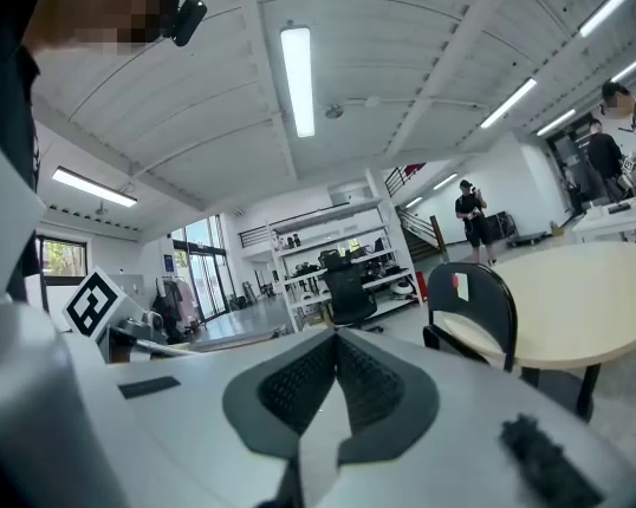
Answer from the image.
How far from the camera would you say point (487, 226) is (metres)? 2.4
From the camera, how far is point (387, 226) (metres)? 2.9
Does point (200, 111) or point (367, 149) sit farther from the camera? point (367, 149)
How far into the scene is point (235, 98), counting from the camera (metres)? 1.4
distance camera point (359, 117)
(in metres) 2.0
